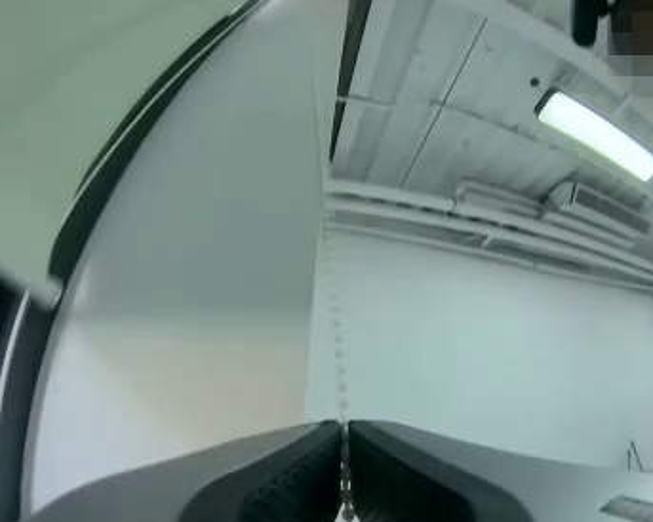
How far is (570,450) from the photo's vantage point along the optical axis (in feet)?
5.173

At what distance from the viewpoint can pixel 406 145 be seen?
183.6 centimetres

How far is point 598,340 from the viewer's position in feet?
6.776

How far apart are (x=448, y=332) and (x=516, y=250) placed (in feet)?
3.427

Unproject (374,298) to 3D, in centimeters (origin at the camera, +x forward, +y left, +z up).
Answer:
(196.7, -33.2, -25.7)

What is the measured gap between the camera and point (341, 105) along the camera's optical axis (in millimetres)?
1503

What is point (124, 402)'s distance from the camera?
18.3 cm

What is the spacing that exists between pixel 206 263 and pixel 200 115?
0.763 feet

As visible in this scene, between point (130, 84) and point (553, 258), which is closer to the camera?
point (130, 84)

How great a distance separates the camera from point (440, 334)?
6.260 ft

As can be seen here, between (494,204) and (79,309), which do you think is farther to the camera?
(494,204)

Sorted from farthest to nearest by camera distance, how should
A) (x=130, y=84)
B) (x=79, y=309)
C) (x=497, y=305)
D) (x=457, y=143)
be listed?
(x=497, y=305) > (x=457, y=143) > (x=130, y=84) > (x=79, y=309)

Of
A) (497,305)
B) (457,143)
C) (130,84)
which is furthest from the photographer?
(497,305)

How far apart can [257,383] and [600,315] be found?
348.7 centimetres

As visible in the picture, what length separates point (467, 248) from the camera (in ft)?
7.206

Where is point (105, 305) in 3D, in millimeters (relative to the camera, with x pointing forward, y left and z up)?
(217, 195, -36)

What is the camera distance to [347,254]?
2.092 metres

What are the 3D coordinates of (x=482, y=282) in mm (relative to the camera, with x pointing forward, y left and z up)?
(2149, -1267, -165)

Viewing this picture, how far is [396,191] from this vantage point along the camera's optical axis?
180.0 centimetres

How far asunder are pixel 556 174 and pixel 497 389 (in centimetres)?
168.3

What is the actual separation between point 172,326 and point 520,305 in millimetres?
2597

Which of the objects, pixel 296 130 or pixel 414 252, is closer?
pixel 296 130

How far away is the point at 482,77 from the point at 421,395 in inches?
77.60
